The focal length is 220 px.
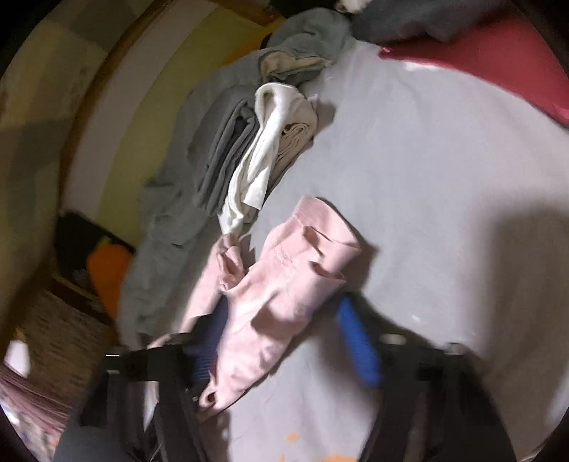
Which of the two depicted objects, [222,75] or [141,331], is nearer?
[222,75]

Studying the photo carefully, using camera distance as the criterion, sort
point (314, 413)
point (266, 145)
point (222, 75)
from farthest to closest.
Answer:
point (222, 75) → point (266, 145) → point (314, 413)

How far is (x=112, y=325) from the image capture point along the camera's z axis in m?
1.029

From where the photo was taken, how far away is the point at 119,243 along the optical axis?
100.9cm

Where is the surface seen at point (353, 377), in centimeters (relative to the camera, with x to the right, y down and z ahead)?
(3.9, 7.7, 10.1)

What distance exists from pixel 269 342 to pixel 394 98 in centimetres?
21.3

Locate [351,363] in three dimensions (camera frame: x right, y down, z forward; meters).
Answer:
(0.039, 0.071, 0.106)

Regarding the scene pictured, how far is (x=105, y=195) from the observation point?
88.9 cm

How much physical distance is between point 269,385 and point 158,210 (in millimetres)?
734

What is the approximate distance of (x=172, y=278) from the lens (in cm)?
65.8

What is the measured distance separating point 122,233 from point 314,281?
130.7 centimetres

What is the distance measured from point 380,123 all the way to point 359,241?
0.102 m

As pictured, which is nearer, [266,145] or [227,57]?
[266,145]

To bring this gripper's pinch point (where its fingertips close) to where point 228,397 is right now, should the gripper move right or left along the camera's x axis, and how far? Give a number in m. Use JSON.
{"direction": "left", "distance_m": 0.053}

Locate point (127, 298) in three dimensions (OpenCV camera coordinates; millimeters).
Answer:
(-697, 263, 764)

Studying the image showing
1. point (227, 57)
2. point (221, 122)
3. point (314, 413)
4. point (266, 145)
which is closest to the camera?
point (314, 413)

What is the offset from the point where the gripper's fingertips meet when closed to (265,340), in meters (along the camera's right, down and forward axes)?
(-0.013, 0.030, 0.003)

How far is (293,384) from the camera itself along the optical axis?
130 millimetres

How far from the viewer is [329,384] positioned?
0.109m

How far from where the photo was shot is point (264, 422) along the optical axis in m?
0.130

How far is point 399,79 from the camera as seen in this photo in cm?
14.0

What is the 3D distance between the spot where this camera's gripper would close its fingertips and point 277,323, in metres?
0.018

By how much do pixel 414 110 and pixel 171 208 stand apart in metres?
0.677

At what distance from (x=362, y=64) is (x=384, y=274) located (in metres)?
0.265

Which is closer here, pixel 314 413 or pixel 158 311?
pixel 314 413

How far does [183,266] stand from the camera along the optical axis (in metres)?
0.625

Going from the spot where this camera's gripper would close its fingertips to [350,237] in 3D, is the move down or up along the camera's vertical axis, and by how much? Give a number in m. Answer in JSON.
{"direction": "up", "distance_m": 0.037}
